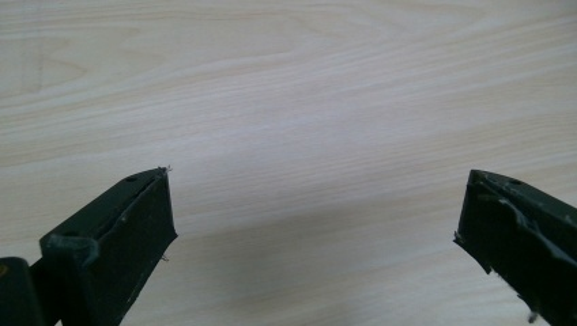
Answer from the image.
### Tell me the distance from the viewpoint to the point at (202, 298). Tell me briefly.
Roughly 13.3 centimetres from the viewpoint.

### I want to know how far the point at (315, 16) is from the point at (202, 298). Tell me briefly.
About 16.7 centimetres.

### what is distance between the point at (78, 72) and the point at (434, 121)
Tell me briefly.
Around 19.9 centimetres, point to point.

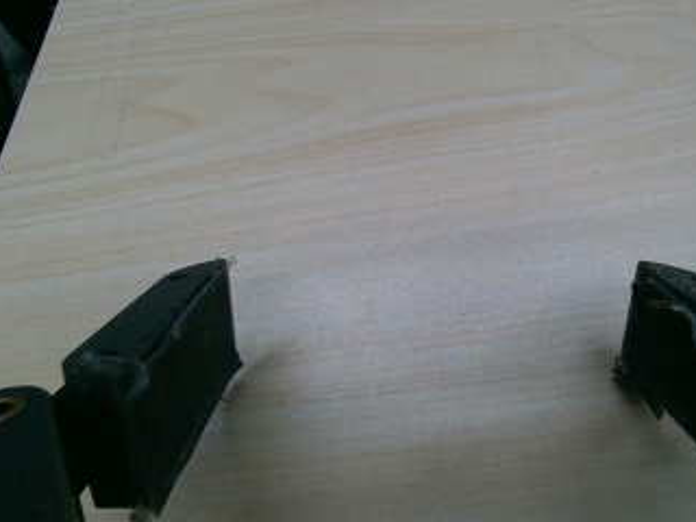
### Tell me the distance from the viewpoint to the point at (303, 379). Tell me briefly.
Roughly 10.7 centimetres from the viewpoint.

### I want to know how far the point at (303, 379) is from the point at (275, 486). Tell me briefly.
About 2.2 centimetres.

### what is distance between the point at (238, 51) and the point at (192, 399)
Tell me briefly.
Around 12.9 centimetres, point to point.

